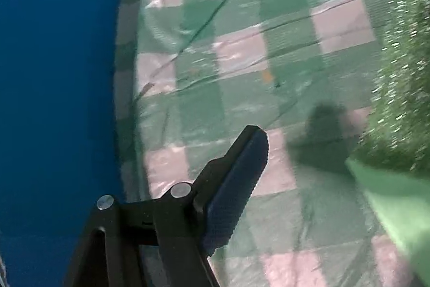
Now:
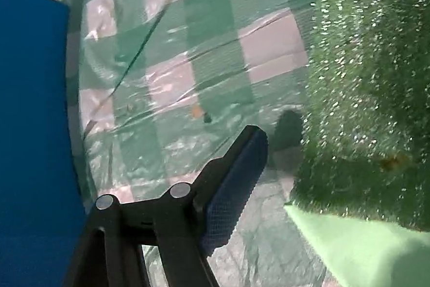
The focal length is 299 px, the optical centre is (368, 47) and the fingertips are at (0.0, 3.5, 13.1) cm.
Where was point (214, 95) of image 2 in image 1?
[285, 63]
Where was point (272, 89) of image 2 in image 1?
[341, 59]
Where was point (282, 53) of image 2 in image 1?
[351, 30]
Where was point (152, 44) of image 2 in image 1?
[222, 16]
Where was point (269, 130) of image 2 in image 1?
[337, 94]
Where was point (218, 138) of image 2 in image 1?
[286, 101]
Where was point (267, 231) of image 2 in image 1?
[325, 187]
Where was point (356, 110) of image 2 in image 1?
[421, 73]
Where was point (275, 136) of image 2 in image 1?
[342, 99]
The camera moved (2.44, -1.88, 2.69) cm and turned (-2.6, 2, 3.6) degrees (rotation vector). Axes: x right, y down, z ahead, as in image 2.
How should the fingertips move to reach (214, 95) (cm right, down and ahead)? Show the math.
Same point in image 1: (285, 63)
Lens distortion: too large to triangulate
Depth ≈ 12.9 cm
Right of the camera ≈ -7.4 cm
Down from the camera ≈ 2.3 cm
Offset = (right, down, depth) - fingertips = (-7.4, 2.3, 12.9) - (0.0, 3.5, 13.1) = (-7.4, -1.2, -0.2) cm
Between the fingers? no
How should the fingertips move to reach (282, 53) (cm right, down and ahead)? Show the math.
Same point in image 1: (351, 30)
Lens distortion: small
Corrected for the turn = (351, 30) rotated by (2.6, -2, -3.6) degrees = (339, 18)
Parallax in x = 339 - 282 = 57 px
Pixels from centre = 339 - 368 = -29 px
Depth = (focal length · move right - pixels from centre · move ahead) / parallax = (299 · 2.44 - (-29) · 2.69) / 57 = (729.56 - (-78.01)) / 57 = 807.57 / 57 = 14.2 cm
Right of the camera ≈ -4.3 cm
Down from the camera ≈ 0.3 cm
Offset = (right, down, depth) - fingertips = (-4.3, 0.3, 14.2) - (0.0, 3.5, 13.1) = (-4.3, -3.2, 1.1) cm
Between the fingers? no
